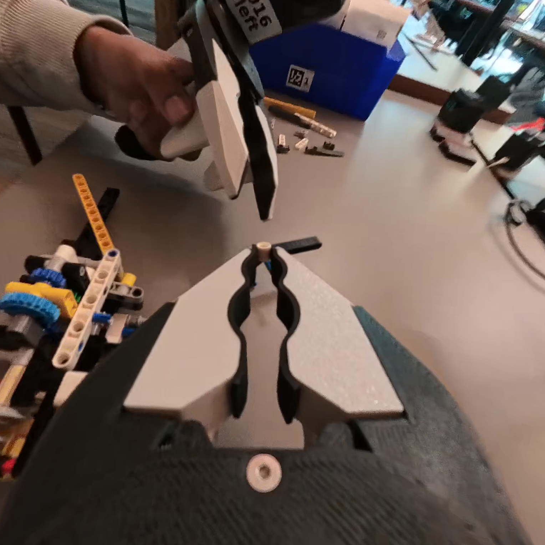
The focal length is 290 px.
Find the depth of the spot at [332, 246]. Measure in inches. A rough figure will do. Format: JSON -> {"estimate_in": 11}
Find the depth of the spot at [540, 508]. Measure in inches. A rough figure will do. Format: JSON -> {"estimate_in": 7}
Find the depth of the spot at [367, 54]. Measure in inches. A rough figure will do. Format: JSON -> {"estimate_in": 17}
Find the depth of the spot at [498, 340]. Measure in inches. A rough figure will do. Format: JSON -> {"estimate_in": 10}
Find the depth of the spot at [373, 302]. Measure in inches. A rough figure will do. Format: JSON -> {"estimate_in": 10}
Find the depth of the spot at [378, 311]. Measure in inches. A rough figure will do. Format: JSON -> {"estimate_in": 10}
